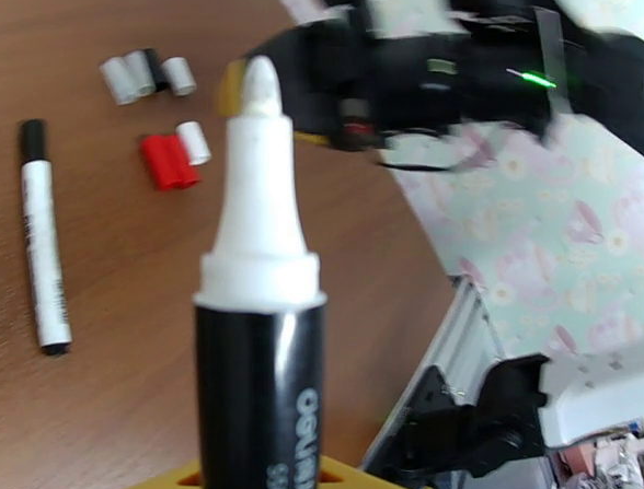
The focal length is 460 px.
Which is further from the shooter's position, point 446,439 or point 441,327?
point 441,327

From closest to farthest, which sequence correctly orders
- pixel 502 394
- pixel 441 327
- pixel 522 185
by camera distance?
pixel 502 394 → pixel 441 327 → pixel 522 185

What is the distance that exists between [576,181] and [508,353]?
28.9 centimetres

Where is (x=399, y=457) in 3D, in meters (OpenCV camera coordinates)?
(0.074, 0.191, 0.380)

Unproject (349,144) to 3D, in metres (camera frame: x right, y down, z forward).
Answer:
(0.017, -0.057, 0.263)

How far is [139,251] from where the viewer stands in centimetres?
27.7

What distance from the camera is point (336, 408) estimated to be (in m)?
0.357

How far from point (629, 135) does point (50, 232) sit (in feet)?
1.034

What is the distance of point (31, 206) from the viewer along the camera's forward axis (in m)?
0.219

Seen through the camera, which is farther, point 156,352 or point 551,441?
point 551,441

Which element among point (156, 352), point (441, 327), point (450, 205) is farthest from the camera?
point (450, 205)

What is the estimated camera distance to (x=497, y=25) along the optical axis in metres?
0.219

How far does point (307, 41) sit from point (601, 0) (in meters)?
0.471

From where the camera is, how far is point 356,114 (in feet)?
0.803

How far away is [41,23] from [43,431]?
0.288 meters

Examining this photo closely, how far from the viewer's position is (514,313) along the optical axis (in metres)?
0.649

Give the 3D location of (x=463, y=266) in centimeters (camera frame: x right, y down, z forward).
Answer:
(21.2, 3.3, 66.4)

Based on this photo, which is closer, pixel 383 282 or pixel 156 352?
pixel 156 352

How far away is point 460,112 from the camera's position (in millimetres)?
241

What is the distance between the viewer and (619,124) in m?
0.190

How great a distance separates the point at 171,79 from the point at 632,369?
43.6 cm

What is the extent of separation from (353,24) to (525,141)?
41.6 cm

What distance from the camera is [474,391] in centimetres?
55.0
